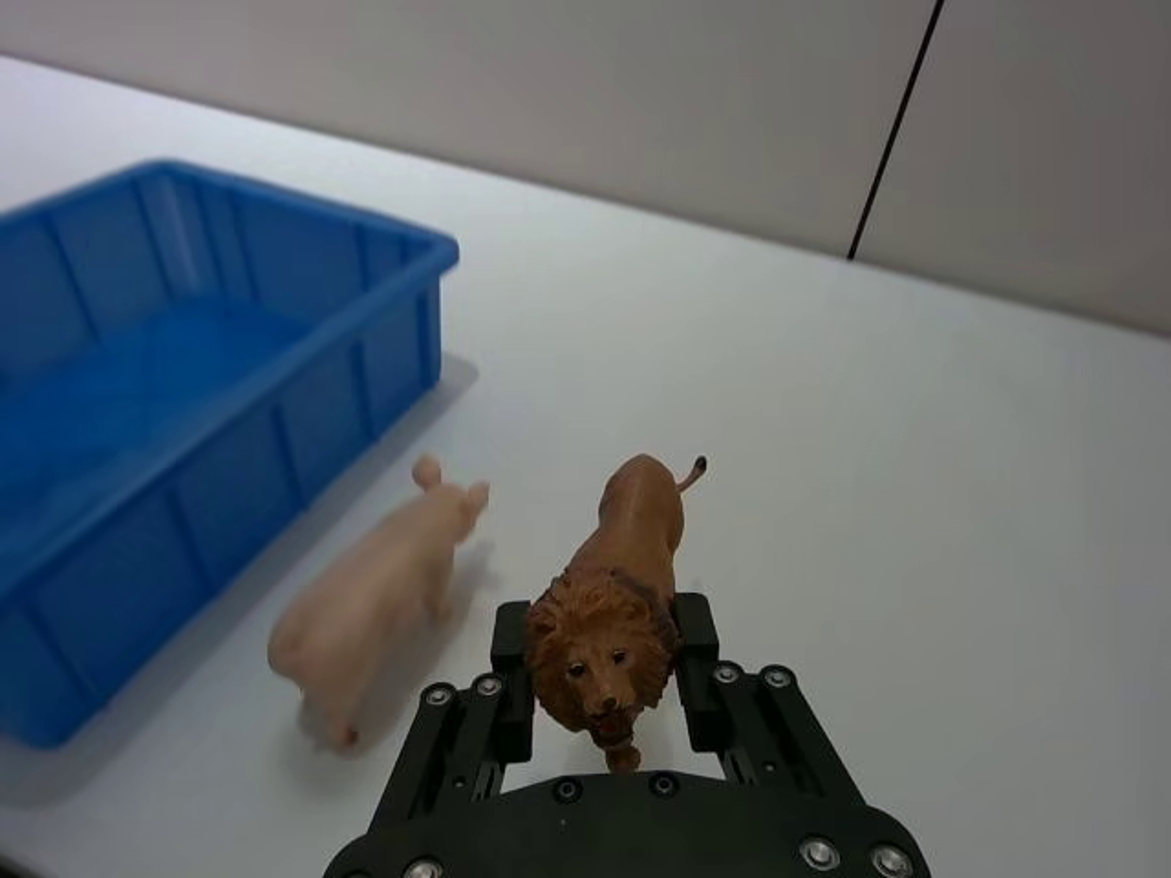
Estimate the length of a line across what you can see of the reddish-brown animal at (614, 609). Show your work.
Real span ~ 2.9 cm
Edge pixels: (540, 596), (672, 620)
Span in pixels = sqrt((672 - 540)**2 + (620 - 596)**2) = 134 px
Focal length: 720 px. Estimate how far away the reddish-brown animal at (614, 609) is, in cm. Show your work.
Distance = focal length * real span / span in pixels = 720 * 2.9 / 134 = 15.6 cm
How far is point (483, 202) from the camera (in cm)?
52.8
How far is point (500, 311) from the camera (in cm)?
42.0
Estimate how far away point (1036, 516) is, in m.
0.322
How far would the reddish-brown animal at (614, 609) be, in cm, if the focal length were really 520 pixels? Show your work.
Distance = focal length * real span / span in pixels = 520 * 2.9 / 134 = 11.3 cm
